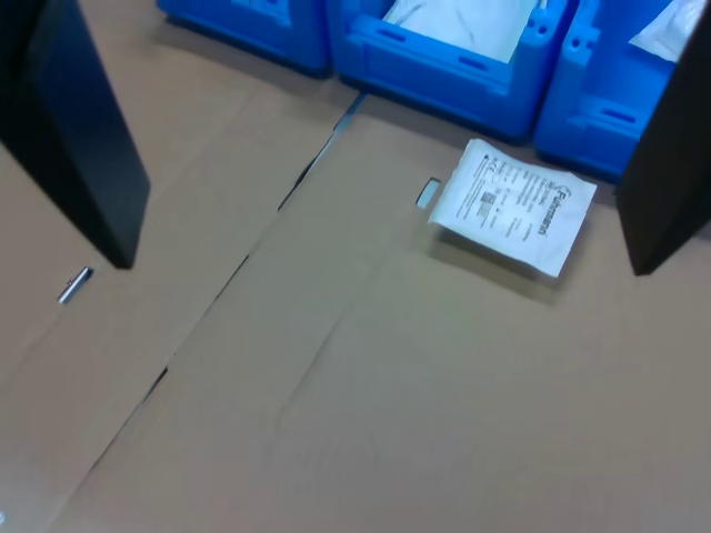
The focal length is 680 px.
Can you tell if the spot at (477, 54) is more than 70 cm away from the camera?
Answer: No.
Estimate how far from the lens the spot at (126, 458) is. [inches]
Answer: 14.4
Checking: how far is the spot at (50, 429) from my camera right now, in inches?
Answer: 14.7
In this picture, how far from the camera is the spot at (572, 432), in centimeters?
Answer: 37.8
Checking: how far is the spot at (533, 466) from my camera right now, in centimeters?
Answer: 36.7
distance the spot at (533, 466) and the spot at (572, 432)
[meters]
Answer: 0.031
